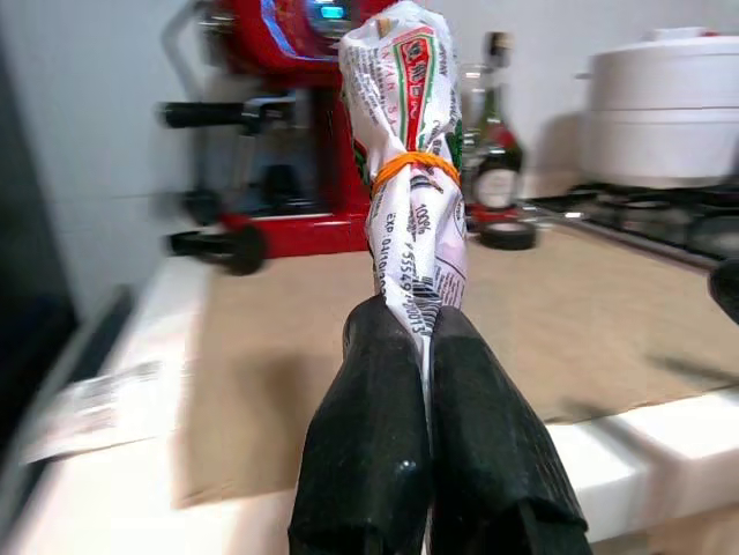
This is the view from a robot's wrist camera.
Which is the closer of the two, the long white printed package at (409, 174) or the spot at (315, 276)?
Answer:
the long white printed package at (409, 174)
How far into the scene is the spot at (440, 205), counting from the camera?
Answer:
11.7 centimeters
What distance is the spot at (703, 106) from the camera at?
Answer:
54.3 centimeters
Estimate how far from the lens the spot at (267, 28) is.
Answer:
43.6 centimeters
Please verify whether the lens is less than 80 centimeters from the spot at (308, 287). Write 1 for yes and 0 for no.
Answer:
1
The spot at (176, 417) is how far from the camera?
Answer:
25.3 centimeters
